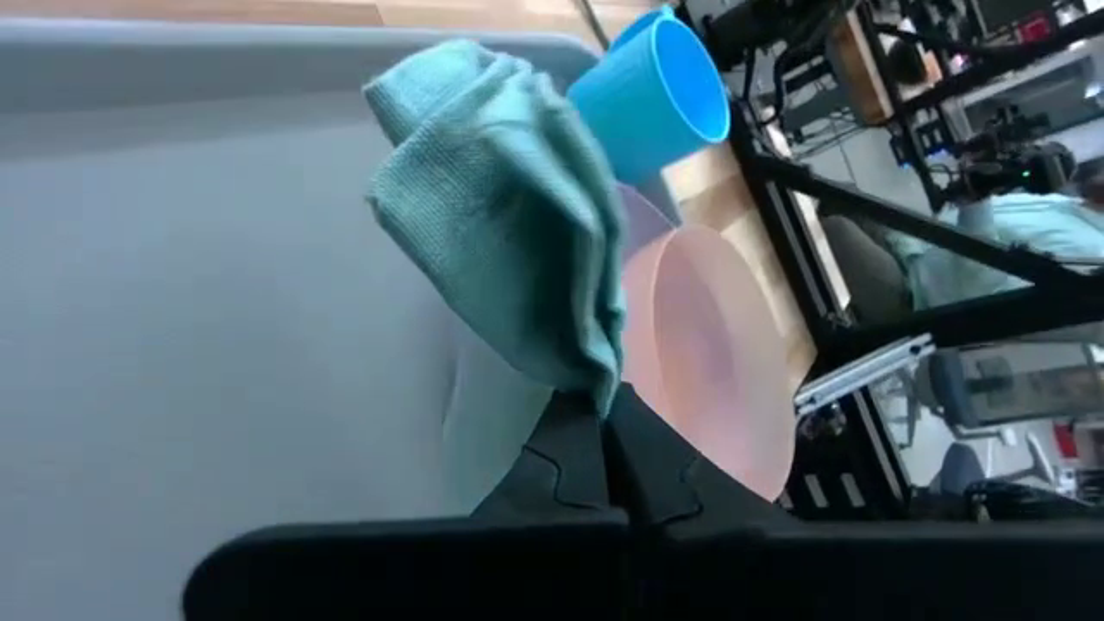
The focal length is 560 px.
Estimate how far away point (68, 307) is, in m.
0.182
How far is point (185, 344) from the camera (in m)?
0.204
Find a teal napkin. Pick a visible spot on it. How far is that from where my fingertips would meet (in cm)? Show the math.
Where the fingertips would meet: pixel (607, 412), depth ≈ 11.0 cm
Teal napkin: pixel (502, 226), depth ≈ 9.6 cm
Ahead = object depth - fingertip depth = 9.6 - 11.0 = -1.4 cm
Right of the fingertips ≈ -1.9 cm
Down from the fingertips ≈ -3.4 cm
Total distance = √(ahead² + right² + down²) = √((-1.4)² + (-1.9)² + (-3.4)²) = 4.1 cm
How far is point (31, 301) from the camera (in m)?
0.176
